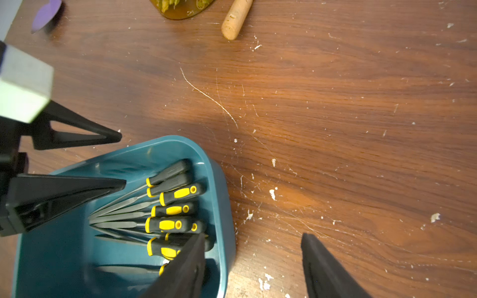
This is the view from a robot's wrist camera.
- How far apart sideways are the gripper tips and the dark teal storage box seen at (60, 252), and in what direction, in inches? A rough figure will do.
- Maybe 10 inches left.
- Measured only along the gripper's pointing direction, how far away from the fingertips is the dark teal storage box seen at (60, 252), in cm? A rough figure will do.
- About 8 centimetres, forward only.
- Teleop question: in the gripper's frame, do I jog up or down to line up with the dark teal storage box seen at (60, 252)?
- You'd move down.
